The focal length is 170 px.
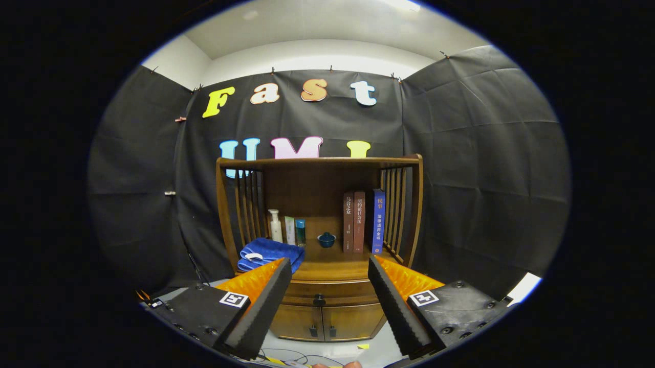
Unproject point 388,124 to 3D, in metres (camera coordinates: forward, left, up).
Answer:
(1.133, -0.435, 0.577)

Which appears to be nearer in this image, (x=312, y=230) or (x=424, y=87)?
(x=312, y=230)

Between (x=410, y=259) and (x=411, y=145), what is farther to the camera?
(x=411, y=145)

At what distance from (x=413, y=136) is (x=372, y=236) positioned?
938 millimetres

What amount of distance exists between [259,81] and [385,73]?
1140 mm

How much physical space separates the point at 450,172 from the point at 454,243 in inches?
19.14

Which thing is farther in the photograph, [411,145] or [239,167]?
[411,145]

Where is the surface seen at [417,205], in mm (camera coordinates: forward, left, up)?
(413, -233, -45)

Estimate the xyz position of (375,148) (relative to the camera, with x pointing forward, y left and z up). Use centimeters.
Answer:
(113.4, -31.6, 34.4)

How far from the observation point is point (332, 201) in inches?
30.06

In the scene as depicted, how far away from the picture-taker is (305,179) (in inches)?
29.61

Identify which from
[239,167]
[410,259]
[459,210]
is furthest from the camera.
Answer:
[459,210]

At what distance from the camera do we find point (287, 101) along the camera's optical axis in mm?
1041

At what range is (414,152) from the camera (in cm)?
107.9

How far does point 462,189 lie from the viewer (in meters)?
0.731

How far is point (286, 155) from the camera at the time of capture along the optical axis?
1.066 meters

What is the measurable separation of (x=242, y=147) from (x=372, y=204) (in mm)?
972

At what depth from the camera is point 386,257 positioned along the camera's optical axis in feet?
1.811

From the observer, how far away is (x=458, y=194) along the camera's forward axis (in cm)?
75.5

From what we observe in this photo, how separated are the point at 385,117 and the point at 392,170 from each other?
78.5 cm

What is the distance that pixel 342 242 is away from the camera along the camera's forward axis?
0.732 meters

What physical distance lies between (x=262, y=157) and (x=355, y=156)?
641 millimetres

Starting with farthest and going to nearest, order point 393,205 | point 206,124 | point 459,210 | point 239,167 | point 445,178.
point 206,124 > point 445,178 > point 459,210 > point 393,205 > point 239,167
